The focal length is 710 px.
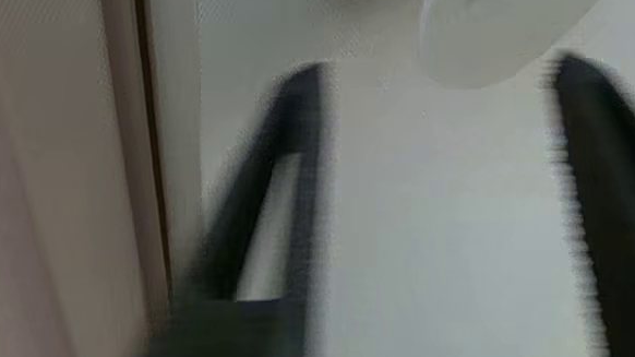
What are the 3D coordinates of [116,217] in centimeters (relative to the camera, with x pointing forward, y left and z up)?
(29.5, 8.0, -1.5)

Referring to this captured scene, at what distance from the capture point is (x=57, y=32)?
0.23m

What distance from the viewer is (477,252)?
1.421ft

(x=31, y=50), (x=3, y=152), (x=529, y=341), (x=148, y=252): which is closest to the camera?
(x=31, y=50)

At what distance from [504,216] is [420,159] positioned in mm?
112

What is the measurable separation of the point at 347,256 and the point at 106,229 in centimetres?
11.6

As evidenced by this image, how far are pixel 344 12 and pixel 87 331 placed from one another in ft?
0.64

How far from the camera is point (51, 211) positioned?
0.28m

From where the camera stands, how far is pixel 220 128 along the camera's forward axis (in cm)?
25.8

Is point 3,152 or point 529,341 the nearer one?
point 3,152

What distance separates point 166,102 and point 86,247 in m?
0.08

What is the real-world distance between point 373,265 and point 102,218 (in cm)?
14.5

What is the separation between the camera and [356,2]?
247 mm

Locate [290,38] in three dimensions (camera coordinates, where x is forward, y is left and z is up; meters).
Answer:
(0.243, 0.009, 0.048)

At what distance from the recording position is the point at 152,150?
278mm

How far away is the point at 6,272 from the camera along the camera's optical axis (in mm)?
313

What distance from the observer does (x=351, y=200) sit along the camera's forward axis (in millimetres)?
324

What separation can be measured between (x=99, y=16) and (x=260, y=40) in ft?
0.17

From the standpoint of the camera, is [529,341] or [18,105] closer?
[18,105]

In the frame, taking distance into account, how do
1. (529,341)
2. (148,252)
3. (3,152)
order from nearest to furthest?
(3,152), (148,252), (529,341)

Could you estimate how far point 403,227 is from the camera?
0.36 metres

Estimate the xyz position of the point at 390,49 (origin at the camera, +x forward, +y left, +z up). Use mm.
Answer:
(271, -28, 50)

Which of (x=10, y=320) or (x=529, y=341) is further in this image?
(x=529, y=341)
